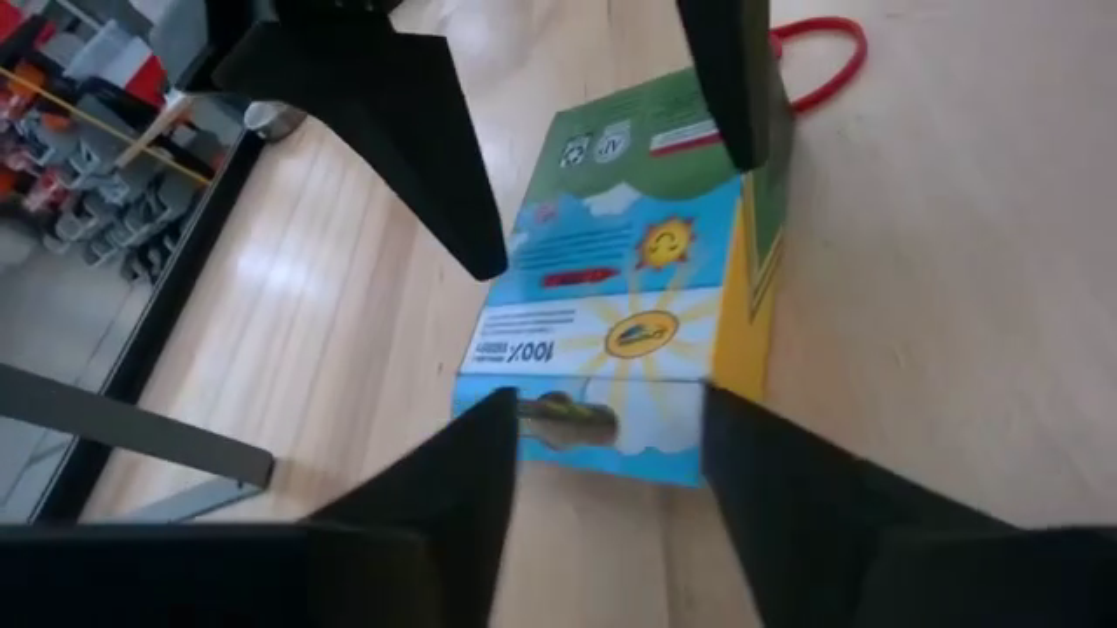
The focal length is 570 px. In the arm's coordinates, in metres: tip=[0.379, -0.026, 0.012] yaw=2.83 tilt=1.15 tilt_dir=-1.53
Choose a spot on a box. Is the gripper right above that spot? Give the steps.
Box: at (630, 314)
Spot straight below the gripper: (615, 417)
Offset right in the image ≈ 0.007 m
Offset up in the image ≈ 0.020 m
Image right, in the arm's axes = (cos(yaw), sin(yaw)) = (cos(2.83), sin(2.83)) = (-0.952, 0.307)
Image up, in the arm's axes = (-sin(yaw), cos(yaw)) = (-0.307, -0.952)
Move = offset right · image right + offset up · image up = 0.007 · (-0.952, 0.307) + 0.020 · (-0.307, -0.952) = (-0.013, -0.017) m
New position = tip + move = (0.379, -0.026) + (-0.013, -0.017) = (0.366, -0.043) m
Distance to move = √((-0.013)² + (-0.017)²) = 0.021 m
Lined up (within 0.02 m)? 0.021 ≥ 0.02, so no
